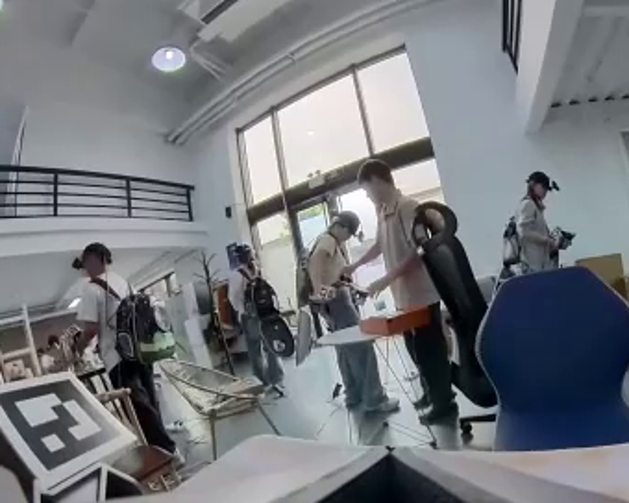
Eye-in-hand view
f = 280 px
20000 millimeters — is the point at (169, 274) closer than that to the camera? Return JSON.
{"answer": true}

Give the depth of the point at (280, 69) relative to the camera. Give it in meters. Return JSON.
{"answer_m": 4.32}

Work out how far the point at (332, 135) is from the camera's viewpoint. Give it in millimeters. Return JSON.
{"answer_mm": 4392}

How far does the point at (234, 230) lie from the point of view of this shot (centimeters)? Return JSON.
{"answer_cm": 500}

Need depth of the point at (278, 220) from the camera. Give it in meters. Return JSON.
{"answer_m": 4.85}

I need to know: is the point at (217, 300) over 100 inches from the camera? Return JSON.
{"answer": true}

